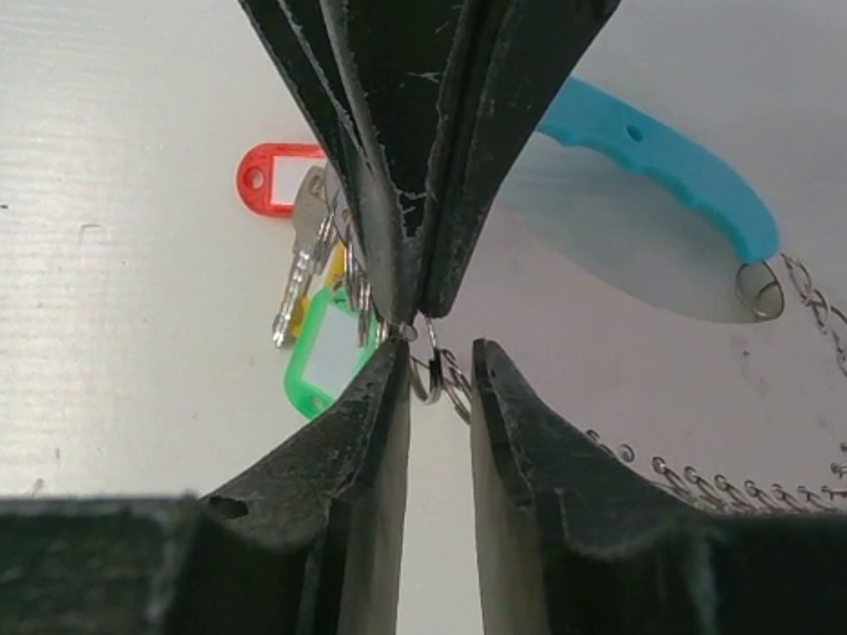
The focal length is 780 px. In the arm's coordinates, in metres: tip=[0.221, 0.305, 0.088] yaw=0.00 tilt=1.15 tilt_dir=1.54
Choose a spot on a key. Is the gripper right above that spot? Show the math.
Key: at (309, 211)
Spot straight below the gripper: (415, 399)
Error right in the image: about -0.032 m
Error up in the image: about 0.055 m
Image right, in the arm's axes = (cos(yaw), sin(yaw)) = (cos(0.00), sin(0.00)) = (1.000, 0.000)
Image up, in the arm's axes = (-sin(yaw), cos(yaw)) = (0.000, 1.000)
Move = error right * image right + error up * image up = -0.032 * (1.000, 0.000) + 0.055 * (0.000, 1.000) = (-0.032, 0.055) m
New position = tip + move = (0.221, 0.305) + (-0.032, 0.055) = (0.189, 0.360) m
Distance to move = sqrt((-0.032)^2 + 0.055^2) = 0.064 m
Lined up (within 0.02 m)? 0.064 >= 0.02, so no
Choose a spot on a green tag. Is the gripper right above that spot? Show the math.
Green tag: at (331, 356)
Spot straight below the gripper: (415, 399)
Error right in the image: about -0.025 m
Error up in the image: about 0.012 m
Image right, in the arm's axes = (cos(yaw), sin(yaw)) = (cos(0.00), sin(0.00)) = (1.000, 0.000)
Image up, in the arm's axes = (-sin(yaw), cos(yaw)) = (0.000, 1.000)
Move = error right * image right + error up * image up = -0.025 * (1.000, 0.000) + 0.012 * (0.000, 1.000) = (-0.025, 0.012) m
New position = tip + move = (0.221, 0.305) + (-0.025, 0.012) = (0.196, 0.317) m
Distance to move = sqrt((-0.025)^2 + 0.012^2) = 0.028 m
Lined up (within 0.02 m)? 0.028 >= 0.02, so no
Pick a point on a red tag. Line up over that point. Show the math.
Red tag: at (278, 162)
Spot straight below the gripper: (415, 399)
Error right in the image: about -0.043 m
Error up in the image: about 0.073 m
Image right, in the arm's axes = (cos(yaw), sin(yaw)) = (cos(0.00), sin(0.00)) = (1.000, 0.000)
Image up, in the arm's axes = (-sin(yaw), cos(yaw)) = (0.000, 1.000)
Move = error right * image right + error up * image up = -0.043 * (1.000, 0.000) + 0.073 * (0.000, 1.000) = (-0.043, 0.073) m
New position = tip + move = (0.221, 0.305) + (-0.043, 0.073) = (0.178, 0.378) m
Distance to move = sqrt((-0.043)^2 + 0.073^2) = 0.085 m
Lined up before the move (within 0.02 m)? 0.085 >= 0.02, so no
